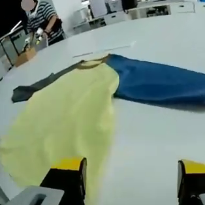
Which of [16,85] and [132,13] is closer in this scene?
[16,85]

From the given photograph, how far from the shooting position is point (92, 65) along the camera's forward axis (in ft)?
1.431

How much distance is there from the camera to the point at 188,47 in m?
0.329

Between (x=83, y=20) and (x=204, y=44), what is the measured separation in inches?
101.46

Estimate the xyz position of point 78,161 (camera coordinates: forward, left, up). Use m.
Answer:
(0.099, 0.020, -0.045)

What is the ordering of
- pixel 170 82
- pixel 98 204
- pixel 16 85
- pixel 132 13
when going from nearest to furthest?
1. pixel 98 204
2. pixel 170 82
3. pixel 16 85
4. pixel 132 13

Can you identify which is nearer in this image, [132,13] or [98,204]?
[98,204]

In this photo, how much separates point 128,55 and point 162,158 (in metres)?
0.341

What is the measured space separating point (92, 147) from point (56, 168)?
120 mm

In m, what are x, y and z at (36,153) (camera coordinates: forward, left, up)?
(0.241, 0.136, -0.101)

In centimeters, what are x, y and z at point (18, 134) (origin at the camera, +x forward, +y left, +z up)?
(32.1, 23.2, -8.6)

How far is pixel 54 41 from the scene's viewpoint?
1.550 m

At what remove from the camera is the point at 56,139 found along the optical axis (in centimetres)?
24.9

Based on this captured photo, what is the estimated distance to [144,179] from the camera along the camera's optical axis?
0.142 meters

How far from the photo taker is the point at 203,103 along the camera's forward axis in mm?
175

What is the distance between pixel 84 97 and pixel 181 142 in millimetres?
223

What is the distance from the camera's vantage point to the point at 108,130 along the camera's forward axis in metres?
0.220

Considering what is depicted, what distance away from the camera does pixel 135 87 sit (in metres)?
0.270

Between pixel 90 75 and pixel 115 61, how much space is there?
0.275 ft

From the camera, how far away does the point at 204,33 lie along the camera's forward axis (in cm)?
37.3

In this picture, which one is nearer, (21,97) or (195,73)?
(195,73)

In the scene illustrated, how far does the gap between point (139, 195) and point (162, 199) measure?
0.088ft

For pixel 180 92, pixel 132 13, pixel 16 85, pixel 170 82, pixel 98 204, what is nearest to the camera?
pixel 98 204
